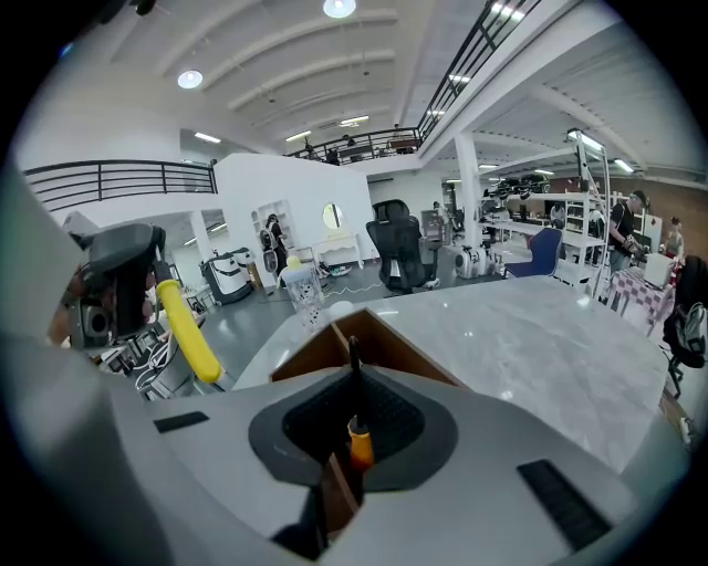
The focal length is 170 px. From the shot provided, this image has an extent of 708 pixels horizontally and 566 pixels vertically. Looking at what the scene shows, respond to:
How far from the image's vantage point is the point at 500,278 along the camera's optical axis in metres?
2.026

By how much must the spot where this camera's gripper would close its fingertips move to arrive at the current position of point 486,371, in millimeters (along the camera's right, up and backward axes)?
(267, -123, -159)

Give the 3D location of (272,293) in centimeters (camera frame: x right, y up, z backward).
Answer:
(-184.3, -18.7, -340.4)

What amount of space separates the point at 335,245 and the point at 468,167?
3.124 metres

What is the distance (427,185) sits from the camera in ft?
16.201

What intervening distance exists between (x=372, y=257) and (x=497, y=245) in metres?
2.665

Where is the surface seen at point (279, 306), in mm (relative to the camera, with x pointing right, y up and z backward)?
(-1357, -381, -2736)

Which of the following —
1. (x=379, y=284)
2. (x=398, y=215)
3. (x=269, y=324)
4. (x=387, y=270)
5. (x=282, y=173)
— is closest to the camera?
(x=398, y=215)

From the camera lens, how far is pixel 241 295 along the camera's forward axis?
332.0cm

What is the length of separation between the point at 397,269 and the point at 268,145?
8.224 metres

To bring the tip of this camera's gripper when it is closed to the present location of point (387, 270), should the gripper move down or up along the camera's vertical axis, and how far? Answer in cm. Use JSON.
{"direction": "up", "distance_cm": 19.6}

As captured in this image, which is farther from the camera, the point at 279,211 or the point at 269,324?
the point at 279,211

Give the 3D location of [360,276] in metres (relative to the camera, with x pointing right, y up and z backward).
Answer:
(0.055, 0.163, -3.398)

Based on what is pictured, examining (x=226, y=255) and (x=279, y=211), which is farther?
(x=279, y=211)

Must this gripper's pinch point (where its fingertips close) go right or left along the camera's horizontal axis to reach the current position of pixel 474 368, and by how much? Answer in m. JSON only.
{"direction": "right", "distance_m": 0.248}

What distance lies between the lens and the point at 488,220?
87.66 inches

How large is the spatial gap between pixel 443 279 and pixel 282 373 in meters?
2.780

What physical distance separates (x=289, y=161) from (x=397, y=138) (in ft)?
11.173

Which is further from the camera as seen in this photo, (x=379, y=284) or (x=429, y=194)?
(x=429, y=194)

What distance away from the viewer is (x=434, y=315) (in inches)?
18.93

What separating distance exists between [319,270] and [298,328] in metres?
3.390

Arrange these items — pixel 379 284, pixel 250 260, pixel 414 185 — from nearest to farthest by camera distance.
pixel 379 284 → pixel 250 260 → pixel 414 185

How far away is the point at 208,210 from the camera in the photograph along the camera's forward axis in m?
3.331

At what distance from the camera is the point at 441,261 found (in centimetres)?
342.8

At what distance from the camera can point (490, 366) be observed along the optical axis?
0.897 feet

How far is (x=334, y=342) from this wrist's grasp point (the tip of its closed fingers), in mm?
121

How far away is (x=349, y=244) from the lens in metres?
3.796
